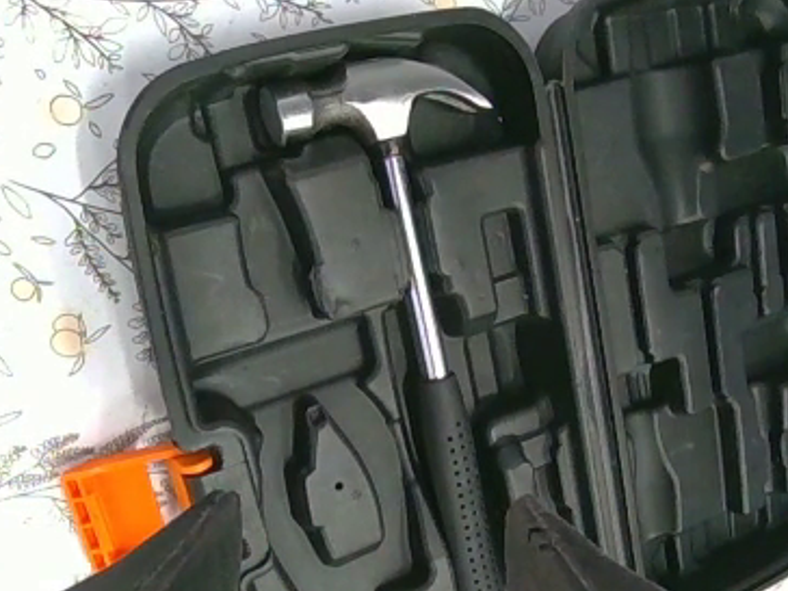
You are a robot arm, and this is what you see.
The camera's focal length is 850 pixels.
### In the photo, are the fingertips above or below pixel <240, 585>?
above

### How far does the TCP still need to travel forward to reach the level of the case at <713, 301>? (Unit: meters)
0.165 meters

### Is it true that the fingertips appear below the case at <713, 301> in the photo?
yes

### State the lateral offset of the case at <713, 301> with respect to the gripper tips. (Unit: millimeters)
134 millimeters right

